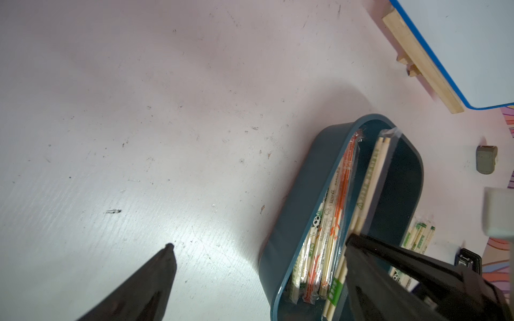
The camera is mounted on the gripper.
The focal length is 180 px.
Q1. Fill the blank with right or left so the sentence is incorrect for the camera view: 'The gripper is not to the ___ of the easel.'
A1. left

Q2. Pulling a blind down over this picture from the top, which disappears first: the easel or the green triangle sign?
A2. the easel

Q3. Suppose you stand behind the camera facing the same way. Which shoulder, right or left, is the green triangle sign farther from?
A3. left

